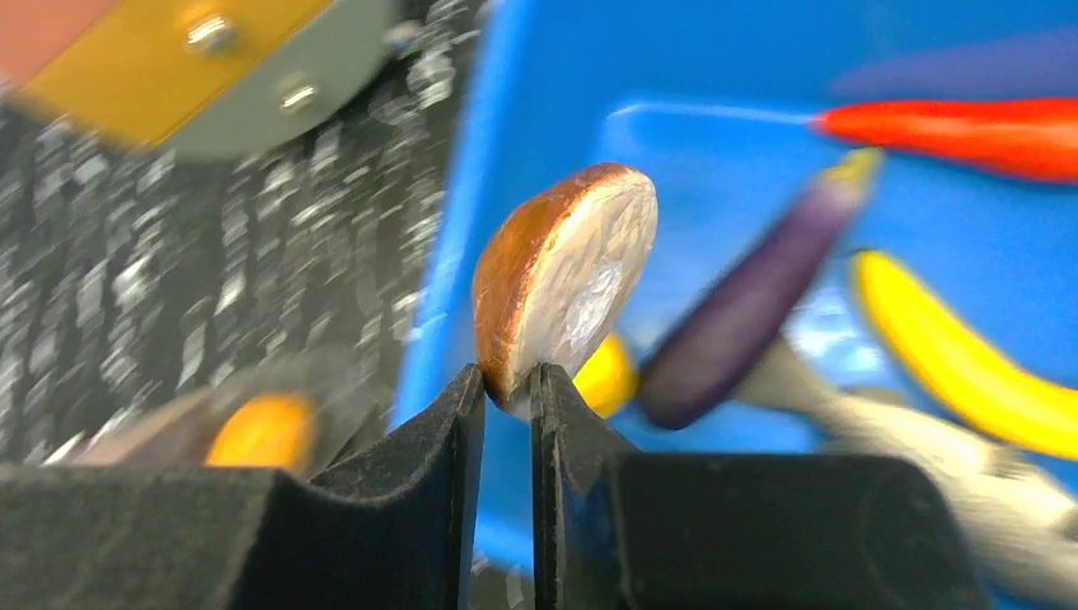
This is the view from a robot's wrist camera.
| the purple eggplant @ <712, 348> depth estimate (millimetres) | 299 |
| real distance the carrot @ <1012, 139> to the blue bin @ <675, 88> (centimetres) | 18.1 |
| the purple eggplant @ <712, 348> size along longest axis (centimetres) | 20.5 |
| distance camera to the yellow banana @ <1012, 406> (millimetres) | 263 |
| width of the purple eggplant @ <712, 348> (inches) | 1.5 |
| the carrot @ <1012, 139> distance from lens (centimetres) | 27.8 |
